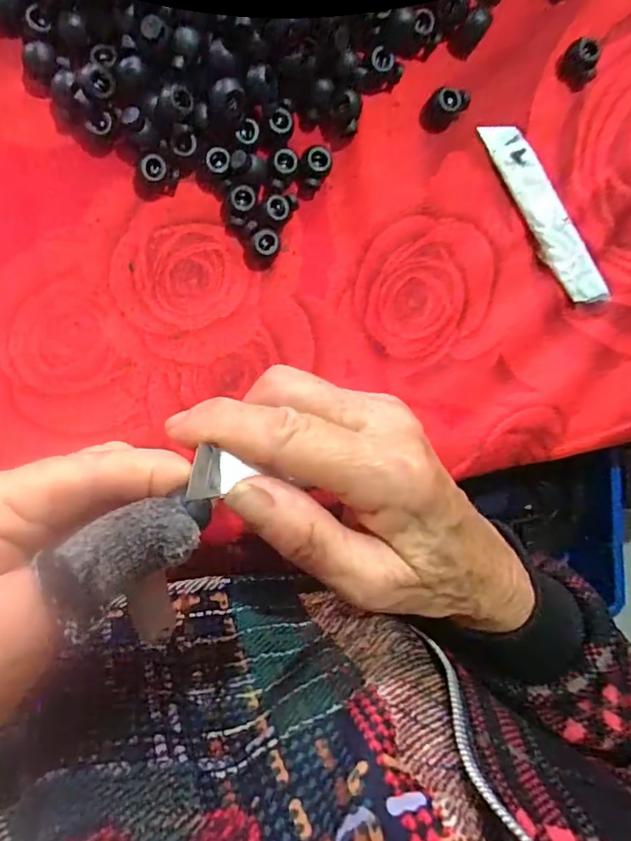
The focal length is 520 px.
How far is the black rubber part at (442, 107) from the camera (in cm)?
24.9
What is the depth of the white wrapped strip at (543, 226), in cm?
26.1
